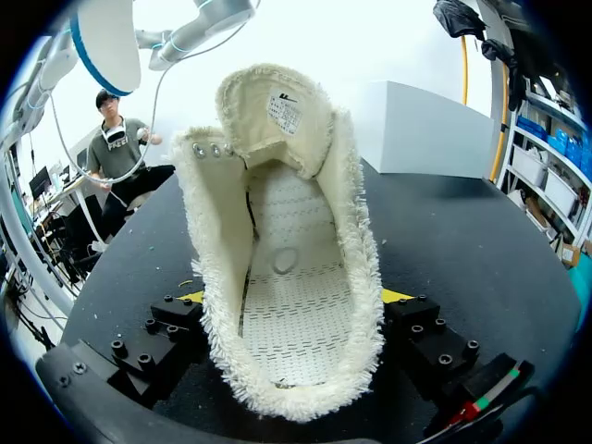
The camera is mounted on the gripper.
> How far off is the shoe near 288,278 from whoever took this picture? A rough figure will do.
I'd estimate 12 cm.
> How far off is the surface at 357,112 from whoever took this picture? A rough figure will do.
I'd estimate 31 cm.
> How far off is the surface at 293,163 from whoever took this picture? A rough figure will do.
I'd estimate 16 cm.
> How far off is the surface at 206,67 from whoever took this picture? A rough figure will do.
I'd estimate 102 cm.
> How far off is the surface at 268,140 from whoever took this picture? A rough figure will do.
I'd estimate 14 cm.
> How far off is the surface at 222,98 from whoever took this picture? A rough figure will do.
I'd estimate 10 cm.
